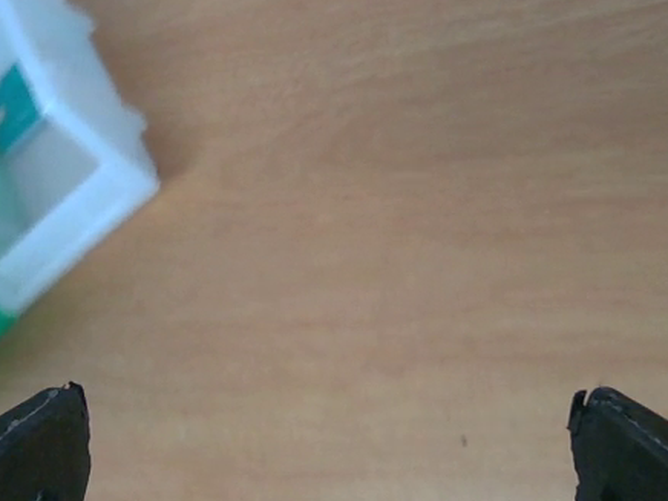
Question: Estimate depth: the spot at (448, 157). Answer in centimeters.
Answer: 27.2 cm

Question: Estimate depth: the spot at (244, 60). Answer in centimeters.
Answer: 32.9 cm

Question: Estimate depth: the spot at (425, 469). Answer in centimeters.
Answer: 26.0 cm

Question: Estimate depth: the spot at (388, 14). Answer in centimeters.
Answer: 29.4 cm

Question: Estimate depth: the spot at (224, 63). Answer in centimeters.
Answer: 33.4 cm

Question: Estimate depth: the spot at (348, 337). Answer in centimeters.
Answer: 28.1 cm

